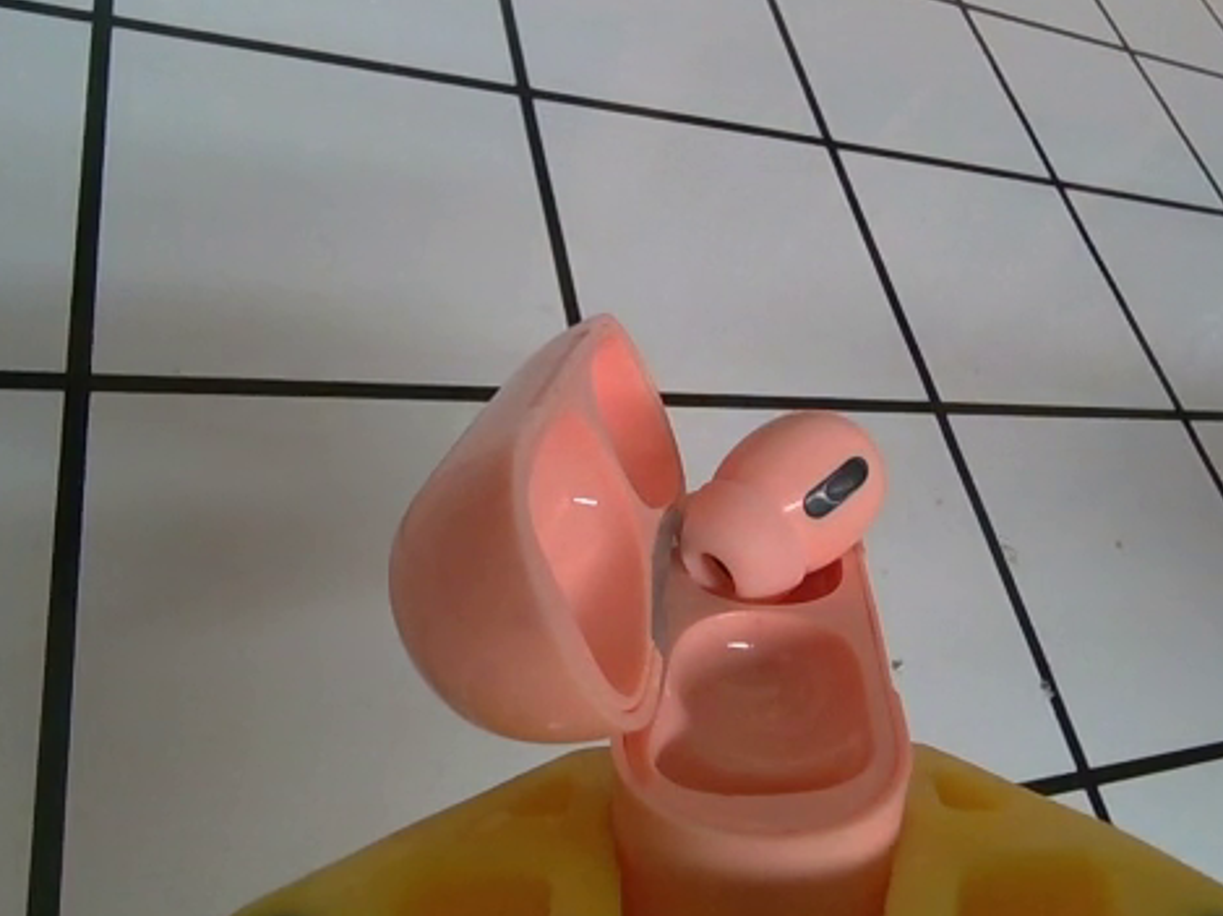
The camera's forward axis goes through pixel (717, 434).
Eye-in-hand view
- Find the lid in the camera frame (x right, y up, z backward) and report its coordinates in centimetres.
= (-1.1, -0.7, -6.2)
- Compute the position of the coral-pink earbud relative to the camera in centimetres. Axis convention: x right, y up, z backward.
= (0.7, -0.6, -9.6)
